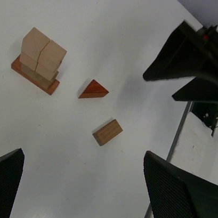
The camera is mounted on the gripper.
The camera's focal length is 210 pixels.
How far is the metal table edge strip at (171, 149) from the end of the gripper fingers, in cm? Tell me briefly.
41.3 centimeters in a straight line.
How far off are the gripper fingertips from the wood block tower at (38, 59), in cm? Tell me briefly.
About 22.7 centimeters straight-line.
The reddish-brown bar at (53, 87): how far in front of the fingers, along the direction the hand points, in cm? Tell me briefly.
23.4 centimeters forward.
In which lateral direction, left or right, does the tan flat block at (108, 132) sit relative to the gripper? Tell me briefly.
I'm going with right.
